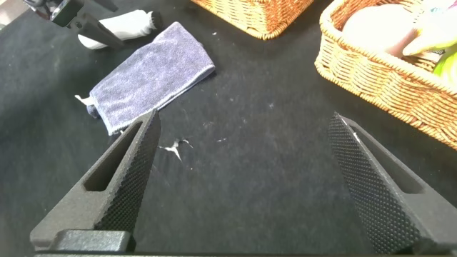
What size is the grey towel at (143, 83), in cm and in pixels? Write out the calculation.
True size: about 17.0 cm
Endpoints: (100, 116), (198, 43)
Size in the image = sqrt((198 - 100)^2 + (116 - 43)^2) = 122 px
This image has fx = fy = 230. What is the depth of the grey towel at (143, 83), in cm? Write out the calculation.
Distance from the camera = focal length * true size / size in the image = 230 * 17.0 / 122 = 32.0 cm
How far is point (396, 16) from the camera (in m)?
0.225
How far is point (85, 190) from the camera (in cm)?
7.9
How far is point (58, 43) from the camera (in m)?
0.458
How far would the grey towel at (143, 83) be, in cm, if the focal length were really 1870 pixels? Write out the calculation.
Distance from the camera = focal length * true size / size in the image = 1870 * 17.0 / 122 = 260.6 cm
